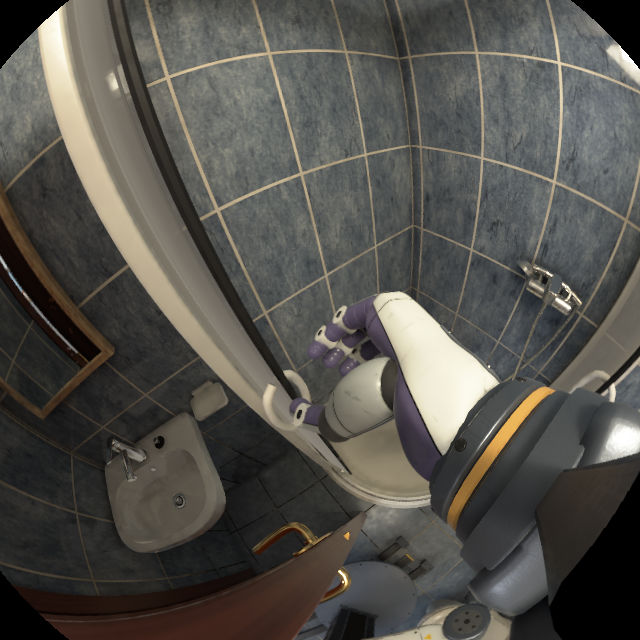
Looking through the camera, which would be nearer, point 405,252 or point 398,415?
point 398,415

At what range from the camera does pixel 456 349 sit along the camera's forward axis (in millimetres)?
83

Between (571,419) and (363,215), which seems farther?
(363,215)

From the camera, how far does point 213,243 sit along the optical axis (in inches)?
20.35

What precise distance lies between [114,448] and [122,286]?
50.3 cm

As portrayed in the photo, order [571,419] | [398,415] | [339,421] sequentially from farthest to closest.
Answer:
[339,421], [398,415], [571,419]

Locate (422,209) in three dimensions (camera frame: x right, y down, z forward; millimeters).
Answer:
(398, -429, 828)

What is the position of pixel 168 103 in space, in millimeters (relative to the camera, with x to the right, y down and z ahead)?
(-296, -424, 277)

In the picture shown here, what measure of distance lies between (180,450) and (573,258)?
132.0 cm

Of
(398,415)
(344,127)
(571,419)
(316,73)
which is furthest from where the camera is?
(344,127)

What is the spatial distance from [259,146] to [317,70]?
0.885 feet

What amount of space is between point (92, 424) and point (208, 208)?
760 millimetres

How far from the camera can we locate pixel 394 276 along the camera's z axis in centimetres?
102.5

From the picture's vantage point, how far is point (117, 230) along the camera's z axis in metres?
0.159

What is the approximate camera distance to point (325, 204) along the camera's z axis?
63.8cm

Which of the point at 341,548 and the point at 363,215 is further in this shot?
the point at 363,215

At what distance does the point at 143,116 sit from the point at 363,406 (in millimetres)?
192

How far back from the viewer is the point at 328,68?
38.9cm

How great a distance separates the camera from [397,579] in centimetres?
58.0

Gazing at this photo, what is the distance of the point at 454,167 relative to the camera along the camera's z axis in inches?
23.66

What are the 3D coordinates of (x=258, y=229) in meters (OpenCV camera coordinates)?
(-0.153, -0.225, 0.567)

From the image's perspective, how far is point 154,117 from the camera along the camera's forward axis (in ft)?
0.269

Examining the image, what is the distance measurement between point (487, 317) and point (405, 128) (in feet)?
2.560
